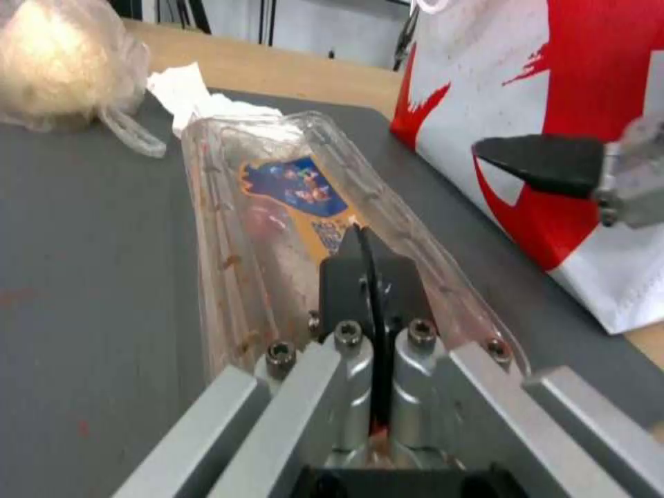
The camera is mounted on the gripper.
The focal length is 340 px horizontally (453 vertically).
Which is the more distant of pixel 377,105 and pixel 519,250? pixel 377,105
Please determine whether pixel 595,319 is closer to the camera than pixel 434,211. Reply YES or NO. YES
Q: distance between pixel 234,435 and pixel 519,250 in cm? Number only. 27.4
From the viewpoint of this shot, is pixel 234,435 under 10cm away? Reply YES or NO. YES
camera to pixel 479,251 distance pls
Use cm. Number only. 26.4
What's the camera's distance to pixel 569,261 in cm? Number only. 22.7
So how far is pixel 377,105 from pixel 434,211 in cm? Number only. 26.7
